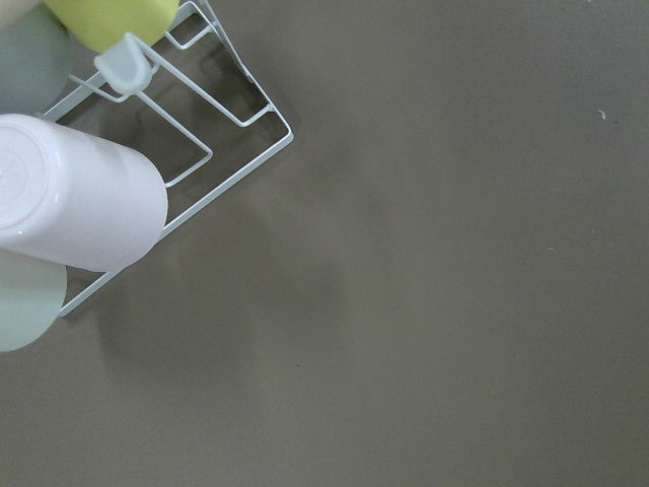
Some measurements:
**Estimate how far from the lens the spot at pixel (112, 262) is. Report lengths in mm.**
258 mm

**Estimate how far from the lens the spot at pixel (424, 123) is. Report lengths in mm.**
350 mm

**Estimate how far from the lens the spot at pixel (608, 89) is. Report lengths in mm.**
341 mm

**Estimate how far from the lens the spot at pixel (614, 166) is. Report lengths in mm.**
337 mm

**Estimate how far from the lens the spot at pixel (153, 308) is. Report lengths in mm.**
357 mm

